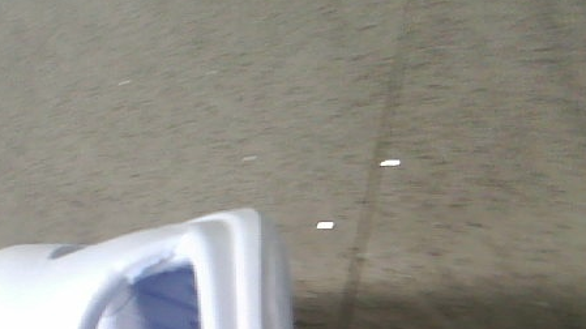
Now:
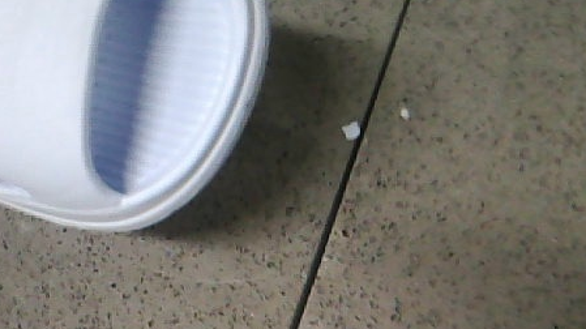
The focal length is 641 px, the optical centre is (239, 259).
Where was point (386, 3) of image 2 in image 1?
[342, 299]
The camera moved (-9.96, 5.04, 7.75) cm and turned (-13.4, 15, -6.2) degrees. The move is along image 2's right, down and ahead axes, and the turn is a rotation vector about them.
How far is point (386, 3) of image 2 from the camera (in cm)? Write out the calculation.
Same point in image 1: (342, 299)
Lens distortion: small
With the camera's turn undone = (342, 299) rotated by (13.4, -15, 6.2) degrees = (176, 149)
Shift in x = 176 - 386 = -210 px
Pixels from centre = 176 - 239 = -63 px
Depth = (focal length * move right - pixels from centre * move ahead) / shift = (641 * (-9.96) - (-63) * 7.75) / (-210) = (-6384.36 - (-488.25)) / (-210) = -5896.11 / (-210) = 28.1 cm
